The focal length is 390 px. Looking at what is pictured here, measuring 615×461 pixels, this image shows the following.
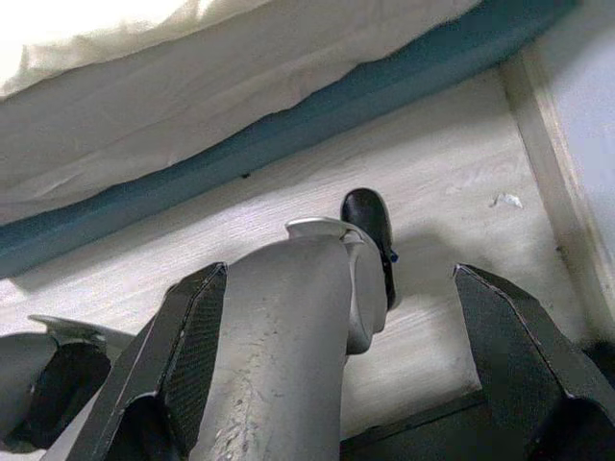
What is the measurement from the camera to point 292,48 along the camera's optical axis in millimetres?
288

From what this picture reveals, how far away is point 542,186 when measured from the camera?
590 millimetres

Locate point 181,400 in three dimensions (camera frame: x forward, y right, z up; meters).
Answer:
(0.074, -0.024, -0.033)

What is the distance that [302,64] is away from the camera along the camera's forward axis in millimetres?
311

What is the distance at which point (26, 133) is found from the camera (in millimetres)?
288

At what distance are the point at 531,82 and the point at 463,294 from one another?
0.59 m

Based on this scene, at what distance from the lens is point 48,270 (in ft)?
2.27

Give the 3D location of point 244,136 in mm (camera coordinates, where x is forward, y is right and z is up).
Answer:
(443, -72, 101)

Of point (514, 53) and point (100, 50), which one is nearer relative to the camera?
point (100, 50)

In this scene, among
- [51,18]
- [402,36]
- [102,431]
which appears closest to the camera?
[102,431]

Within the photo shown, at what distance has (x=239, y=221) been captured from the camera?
65.2cm

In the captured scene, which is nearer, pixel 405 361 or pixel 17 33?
pixel 17 33

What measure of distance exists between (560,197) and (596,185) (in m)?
0.04

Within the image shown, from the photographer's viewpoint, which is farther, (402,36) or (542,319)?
(402,36)

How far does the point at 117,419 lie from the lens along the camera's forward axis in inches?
2.48

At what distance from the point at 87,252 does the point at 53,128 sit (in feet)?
1.51

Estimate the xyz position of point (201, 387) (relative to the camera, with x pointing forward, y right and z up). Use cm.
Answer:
(8.5, -2.3, -3.5)

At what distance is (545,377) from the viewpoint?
0.235 ft

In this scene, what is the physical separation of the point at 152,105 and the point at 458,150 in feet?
1.55

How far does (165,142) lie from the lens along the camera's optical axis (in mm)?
372

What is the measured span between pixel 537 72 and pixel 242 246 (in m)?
0.51

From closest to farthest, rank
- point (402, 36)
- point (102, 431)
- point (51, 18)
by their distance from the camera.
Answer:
point (102, 431) < point (51, 18) < point (402, 36)

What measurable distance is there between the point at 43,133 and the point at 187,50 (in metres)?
0.13
